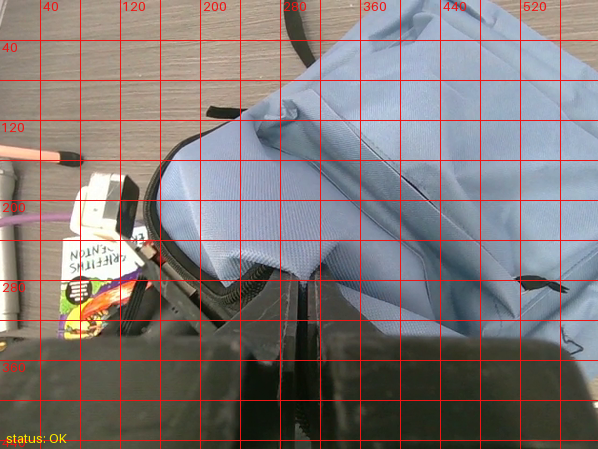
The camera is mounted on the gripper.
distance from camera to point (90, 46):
582mm
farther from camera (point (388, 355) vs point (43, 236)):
Point (43, 236)
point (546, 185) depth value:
310mm
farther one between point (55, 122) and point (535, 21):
Point (55, 122)
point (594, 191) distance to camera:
302mm
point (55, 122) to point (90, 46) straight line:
119mm
